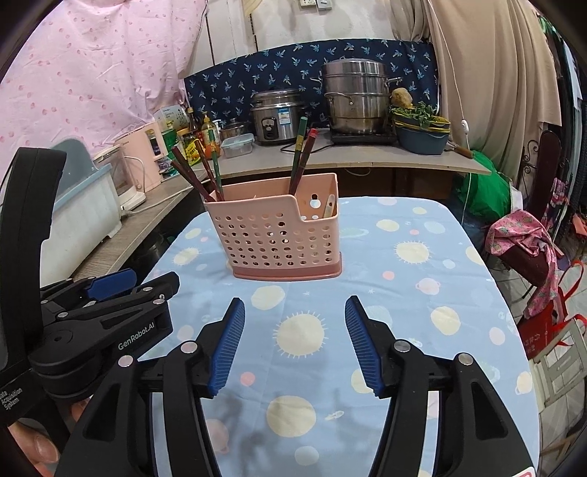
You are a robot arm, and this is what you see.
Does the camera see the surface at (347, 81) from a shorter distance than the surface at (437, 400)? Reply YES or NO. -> NO
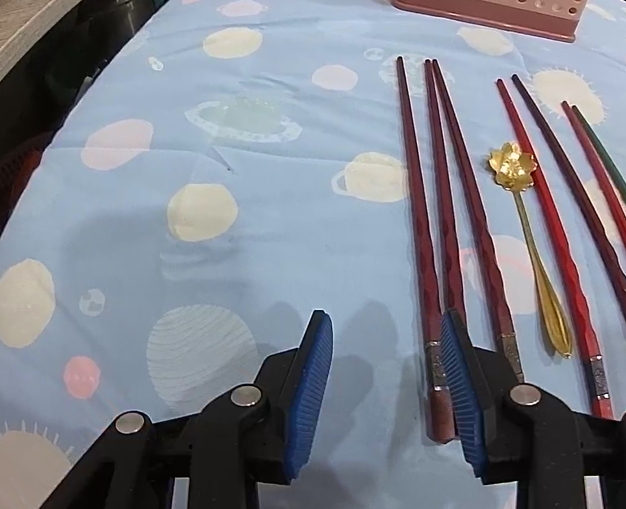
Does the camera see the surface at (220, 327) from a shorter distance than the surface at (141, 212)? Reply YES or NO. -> YES
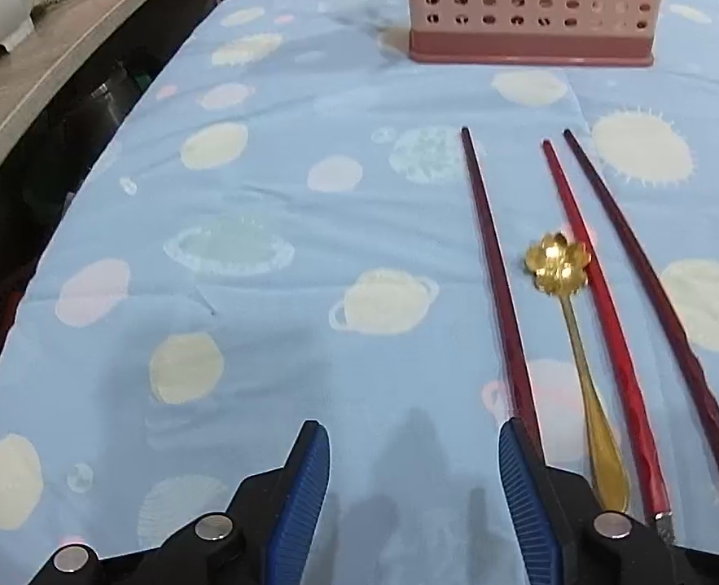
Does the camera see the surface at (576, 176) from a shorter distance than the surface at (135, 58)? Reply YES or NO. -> YES
